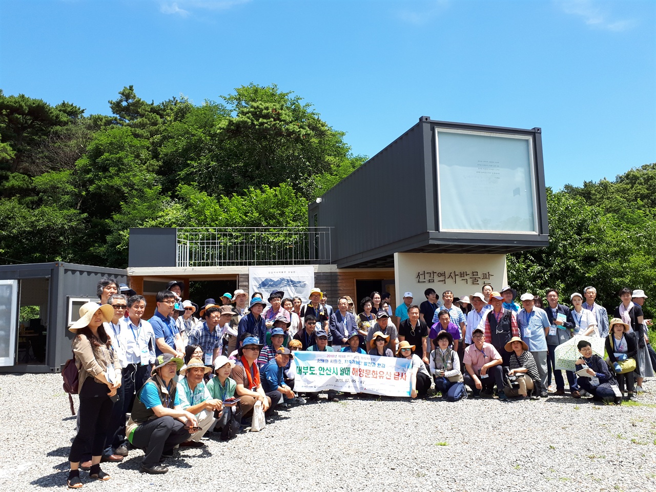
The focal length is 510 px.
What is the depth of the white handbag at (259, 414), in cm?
589.5
